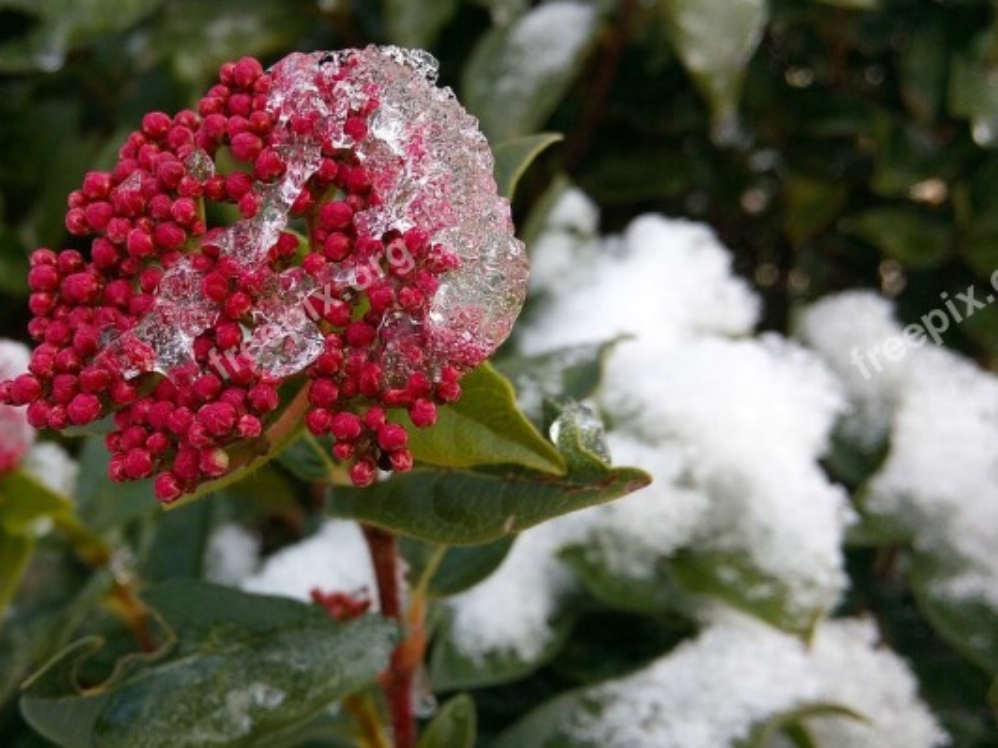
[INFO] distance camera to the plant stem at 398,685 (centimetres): 20.6
